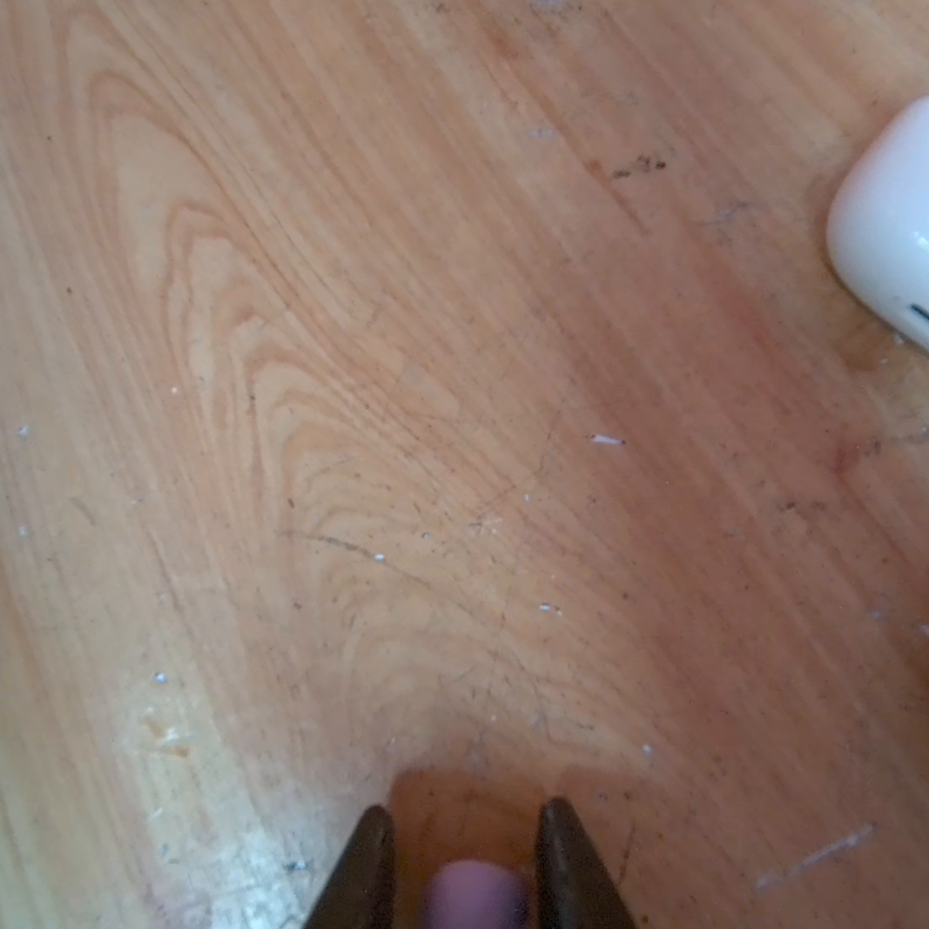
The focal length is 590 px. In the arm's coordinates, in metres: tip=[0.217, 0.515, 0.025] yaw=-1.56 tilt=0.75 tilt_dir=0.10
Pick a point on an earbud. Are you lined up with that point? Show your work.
Earbud: pixel (478, 895)
Going straight down, the gripper lands at: (463, 824)
Gap right in the image ≈ 0.003 m
Gap up in the image ≈ -0.008 m
Image right, in the arm's axes = (cos(yaw), sin(yaw)) = (cos(-1.56), sin(-1.56)) = (0.011, -1.000)
Image up, in the arm's axes = (-sin(yaw), cos(yaw)) = (1.000, 0.011)
Move = gap right · image right + gap up · image up = 0.003 · (0.011, -1.000) + (-0.008) · (1.000, 0.011) = (-0.008, -0.003) m
Goal = tip + move = (0.217, 0.515) + (-0.008, -0.003) = (0.209, 0.512) m
Distance to move = √((-0.008)² + (-0.003)²) = 0.009 m
Lined up (within 0.02 m)? 0.009 < 0.02, so yes
